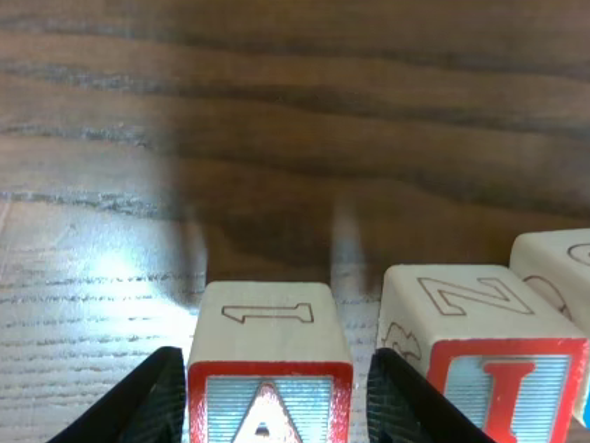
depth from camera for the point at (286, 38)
About 9.1 cm
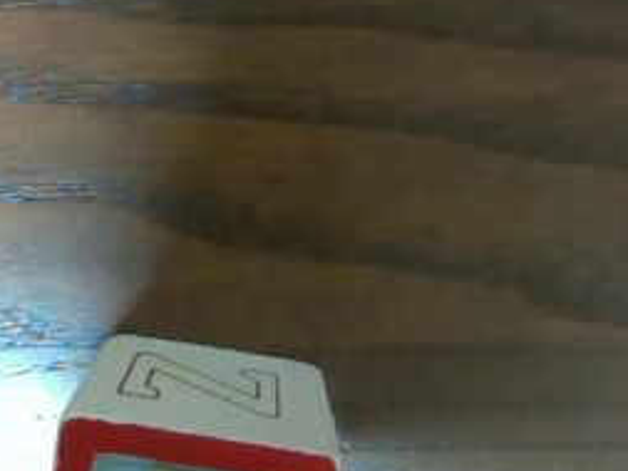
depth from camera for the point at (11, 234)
About 10.7 cm
